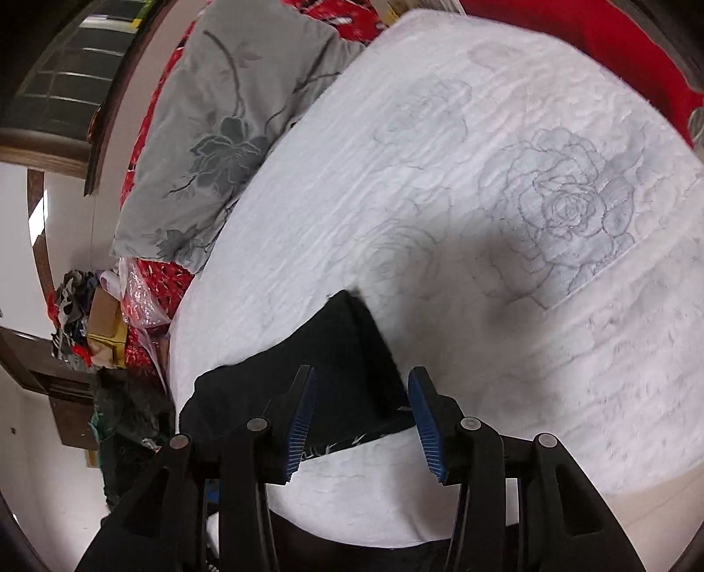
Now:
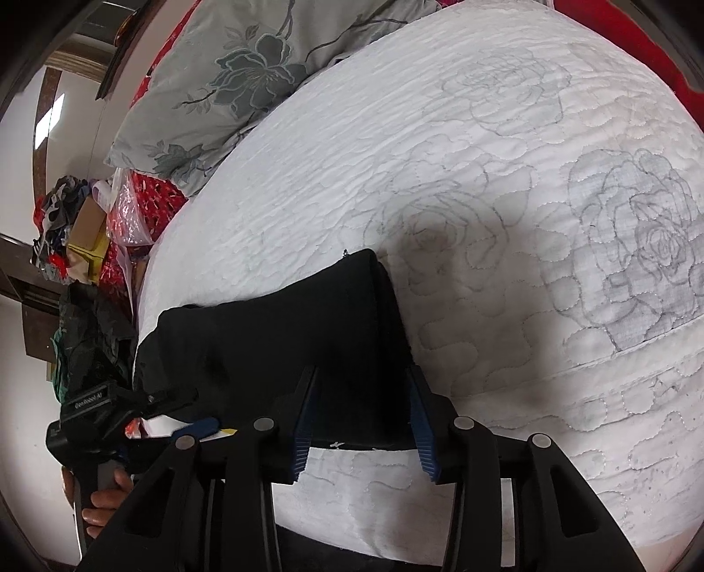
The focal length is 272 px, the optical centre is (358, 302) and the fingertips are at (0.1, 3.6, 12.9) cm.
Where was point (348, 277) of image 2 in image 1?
[334, 313]
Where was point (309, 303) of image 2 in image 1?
[314, 340]
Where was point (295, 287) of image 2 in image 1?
[302, 330]
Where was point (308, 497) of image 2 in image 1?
[348, 496]
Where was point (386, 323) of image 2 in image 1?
[370, 340]
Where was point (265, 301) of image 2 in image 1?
[282, 347]
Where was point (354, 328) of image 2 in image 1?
[349, 350]
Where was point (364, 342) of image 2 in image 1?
[358, 358]
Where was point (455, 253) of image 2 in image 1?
[406, 274]
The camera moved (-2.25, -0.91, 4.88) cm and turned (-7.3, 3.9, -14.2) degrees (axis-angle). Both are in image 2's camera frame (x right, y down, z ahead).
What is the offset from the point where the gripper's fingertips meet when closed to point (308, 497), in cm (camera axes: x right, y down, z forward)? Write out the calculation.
Same point in image 1: (348, 496)
Lens distortion: large, but it has little effect on this depth
Corrected for the turn = (348, 496) rotated by (7.3, -3.9, 14.2) degrees = (291, 440)
Shift in y = 440 - 497 = -57 px
Pixels from centre = 440 - 302 = 138 px
Depth = (focal length · move down - pixels from centre · move ahead) / shift = (272 · (-0.91) - 138 · 4.88) / (-57) = (-247.52 - 673.44) / (-57) = -920.96 / (-57) = 16.2 cm
Right of the camera ≈ -3.7 cm
Down from the camera ≈ 14.6 cm
From the fingertips = (right, down, depth) - fingertips = (-3.7, 14.6, 16.2) - (0.1, 3.6, 12.9) = (-3.8, 11.0, 3.3) cm
Is that point where the fingertips would close? no
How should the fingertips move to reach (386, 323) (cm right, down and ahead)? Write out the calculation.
Same point in image 1: (370, 340)
Lens distortion: small
Corrected for the turn = (370, 340) rotated by (7.3, -3.9, 14.2) degrees = (346, 305)
Shift in x = 346 - 386 = -40 px
Pixels from centre = 346 - 358 = -12 px
Depth = (focal length · move right - pixels from centre · move ahead) / shift = (272 · (-2.25) - (-12) · 4.88) / (-40) = (-612 - (-58.56)) / (-40) = -553.44 / (-40) = 13.8 cm
Right of the camera = (x - centre x) · depth / focal length = (386 - 358) · 13.8 / 272 = 1.4 cm
Down from the camera = (y - centre y) · depth / focal length = (323 - 302) · 13.8 / 272 = 1.1 cm
From the fingertips = (right, down, depth) - fingertips = (1.4, 1.1, 13.8) - (0.1, 3.6, 12.9) = (1.3, -2.5, 0.9) cm
Is that point where the fingertips would close? no
